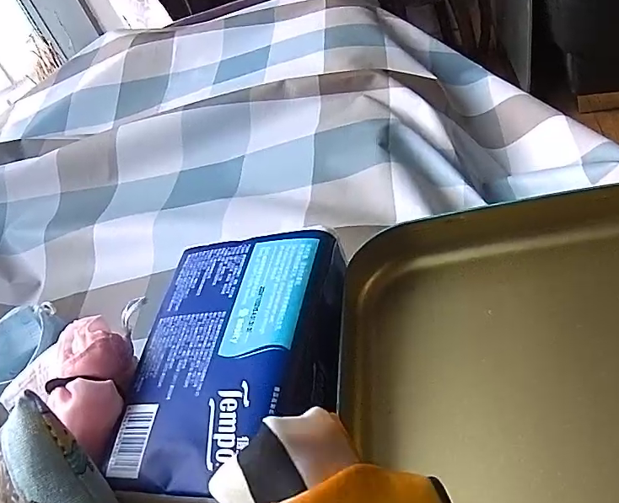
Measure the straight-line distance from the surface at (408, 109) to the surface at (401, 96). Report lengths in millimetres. It's about 17 millimetres.
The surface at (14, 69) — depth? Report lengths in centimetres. About 277.3 centimetres from the camera.
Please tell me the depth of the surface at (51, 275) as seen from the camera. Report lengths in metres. Close to 0.517 metres.
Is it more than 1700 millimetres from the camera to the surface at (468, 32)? no
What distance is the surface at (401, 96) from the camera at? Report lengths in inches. I'd say 20.7 inches.
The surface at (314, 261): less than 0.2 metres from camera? no
